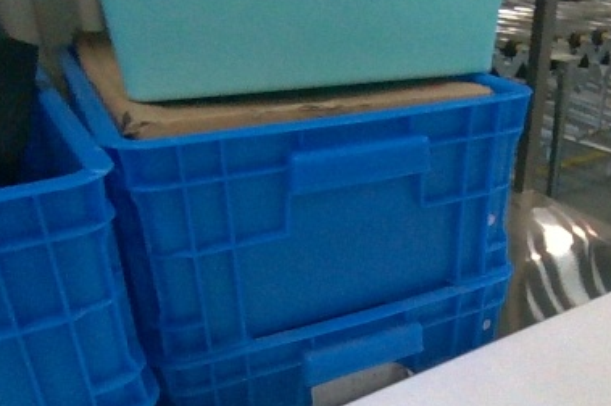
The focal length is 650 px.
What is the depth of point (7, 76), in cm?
47.4
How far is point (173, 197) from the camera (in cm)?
40.1
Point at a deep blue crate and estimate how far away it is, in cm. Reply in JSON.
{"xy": [270, 229], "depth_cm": 44.3}
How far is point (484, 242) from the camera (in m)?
0.551
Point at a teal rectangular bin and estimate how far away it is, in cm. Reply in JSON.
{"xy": [211, 15], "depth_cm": 44.3}
